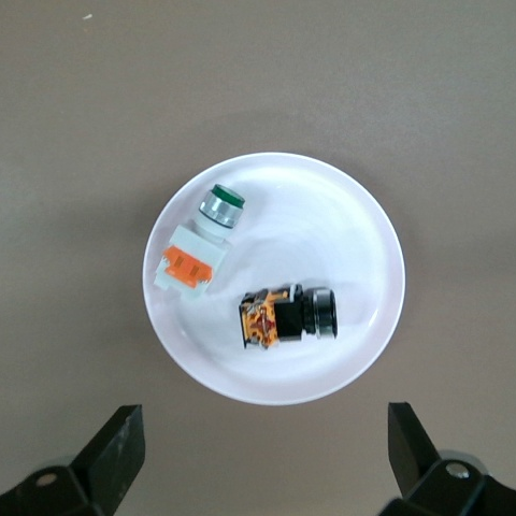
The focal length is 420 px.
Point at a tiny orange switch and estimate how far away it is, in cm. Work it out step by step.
Pixel: (190, 271)
Opposite edges: (164, 255), (207, 281)
Apparent size = sqrt((207 - 164)**2 + (281 - 255)**2) = 50 px
Real size ~ 3.3 cm
Depth = focal length * real size / apparent size = 420 * 3.3 / 50 = 27.7 cm
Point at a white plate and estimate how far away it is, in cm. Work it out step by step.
Pixel: (313, 230)
Opposite edges: (143, 278), (404, 278)
Apparent size = 404 - 143 = 261 px
Real size ~ 18.4 cm
Depth = focal length * real size / apparent size = 420 * 18.4 / 261 = 29.6 cm
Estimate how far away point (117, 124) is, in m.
0.285
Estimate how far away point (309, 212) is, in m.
0.294
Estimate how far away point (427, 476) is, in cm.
10.3
